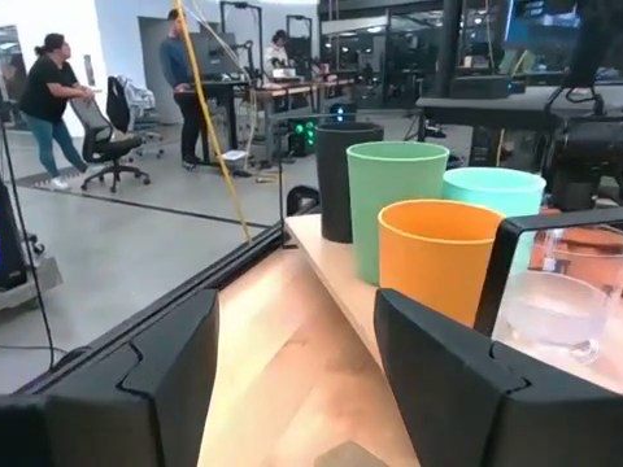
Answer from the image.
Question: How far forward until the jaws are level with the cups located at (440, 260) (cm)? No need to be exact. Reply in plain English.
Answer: In the gripper's forward direction, the gap from the tips to the cups located at (440, 260) measures 13cm.

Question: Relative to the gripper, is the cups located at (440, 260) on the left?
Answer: No

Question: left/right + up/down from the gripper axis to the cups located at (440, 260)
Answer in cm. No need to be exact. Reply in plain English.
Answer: To line the gripper up with the cups located at (440, 260) in its own frame, it should move 9cm right and 4cm down.

